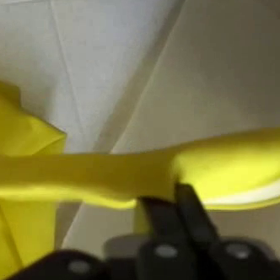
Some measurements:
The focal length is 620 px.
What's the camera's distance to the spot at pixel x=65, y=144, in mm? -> 408
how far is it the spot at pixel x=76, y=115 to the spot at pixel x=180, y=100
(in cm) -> 8.0
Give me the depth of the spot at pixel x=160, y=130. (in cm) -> 43.7
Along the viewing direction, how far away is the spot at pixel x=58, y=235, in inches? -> 14.6
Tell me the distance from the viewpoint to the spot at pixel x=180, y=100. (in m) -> 0.449
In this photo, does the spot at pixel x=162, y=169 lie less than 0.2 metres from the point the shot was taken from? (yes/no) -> Yes
